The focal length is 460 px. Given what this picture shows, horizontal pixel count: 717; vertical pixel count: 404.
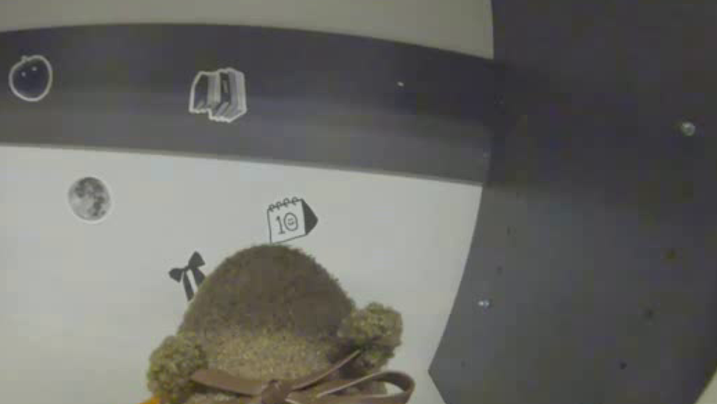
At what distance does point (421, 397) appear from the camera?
1.223 ft

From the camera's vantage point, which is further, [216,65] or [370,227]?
[370,227]

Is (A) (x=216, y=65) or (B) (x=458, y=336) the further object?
(B) (x=458, y=336)

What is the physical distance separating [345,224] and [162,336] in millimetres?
201

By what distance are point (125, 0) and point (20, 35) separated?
101mm

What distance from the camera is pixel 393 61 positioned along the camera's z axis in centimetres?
34.9

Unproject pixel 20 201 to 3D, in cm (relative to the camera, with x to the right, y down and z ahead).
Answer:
(-28.7, -0.4, 29.8)

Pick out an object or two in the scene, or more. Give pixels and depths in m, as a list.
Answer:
- white shelf (7, 382): 0.237 m

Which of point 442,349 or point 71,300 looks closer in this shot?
point 71,300

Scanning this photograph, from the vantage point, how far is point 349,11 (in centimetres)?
33.4

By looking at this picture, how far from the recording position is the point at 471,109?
370 mm

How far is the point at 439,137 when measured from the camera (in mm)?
369

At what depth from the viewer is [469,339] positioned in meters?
0.355

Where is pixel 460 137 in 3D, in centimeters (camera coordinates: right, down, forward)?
(9.1, -6.1, 37.3)

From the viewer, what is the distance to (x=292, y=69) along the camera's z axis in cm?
33.4

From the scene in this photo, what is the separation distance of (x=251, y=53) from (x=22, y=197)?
0.243m

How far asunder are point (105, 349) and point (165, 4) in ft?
1.168

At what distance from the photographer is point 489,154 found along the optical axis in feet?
1.227
